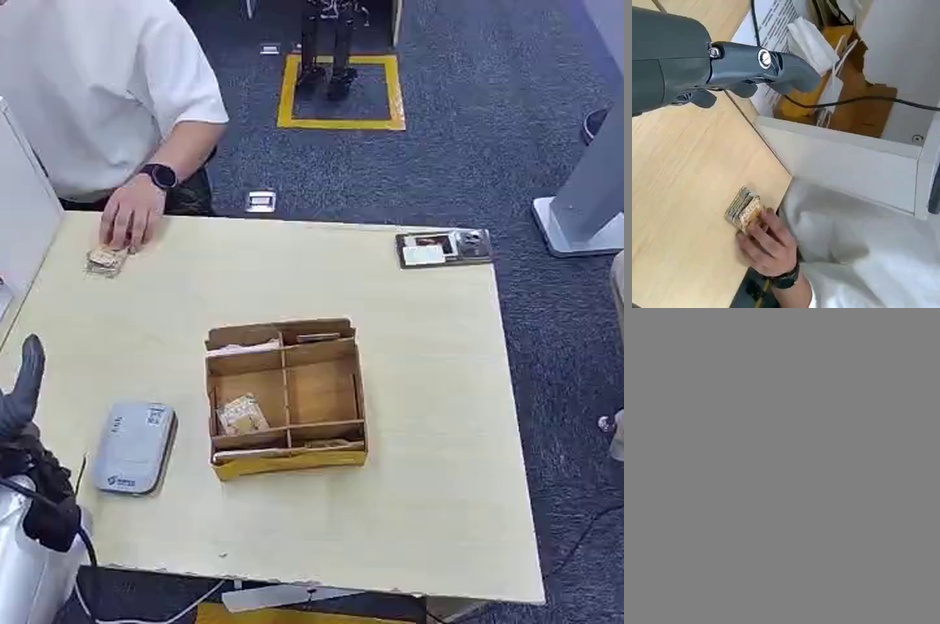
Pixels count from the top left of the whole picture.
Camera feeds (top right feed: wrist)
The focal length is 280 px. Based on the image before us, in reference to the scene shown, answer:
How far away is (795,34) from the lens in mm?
419

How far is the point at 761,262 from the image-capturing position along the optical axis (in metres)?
0.429

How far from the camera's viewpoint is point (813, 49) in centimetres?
42.6

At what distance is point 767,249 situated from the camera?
427 millimetres

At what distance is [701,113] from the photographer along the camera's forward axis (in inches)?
13.20
